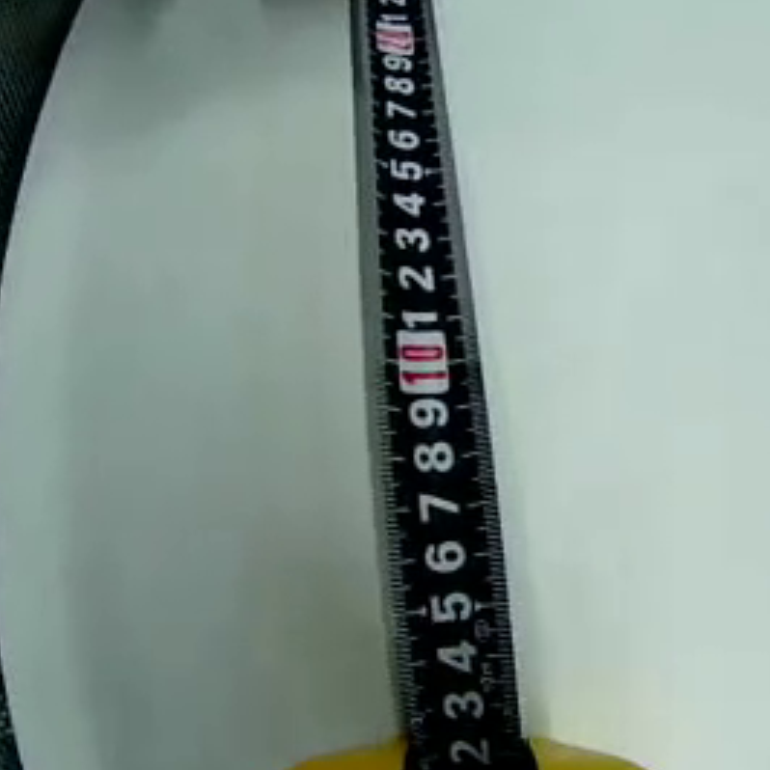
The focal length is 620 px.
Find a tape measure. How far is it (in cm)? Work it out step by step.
Position in the image: (429, 438)
Endpoints: (373, 416), (485, 404)
Apparent size = √((485 − 373)² + (416 − 404)²) = 113 px
Real size ≈ 2.3 cm
Distance = focal length × real size / apparent size = 620 × 2.3 / 113 = 12.6 cm
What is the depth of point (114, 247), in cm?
15.0
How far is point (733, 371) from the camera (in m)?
0.13
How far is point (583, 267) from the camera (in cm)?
13.9
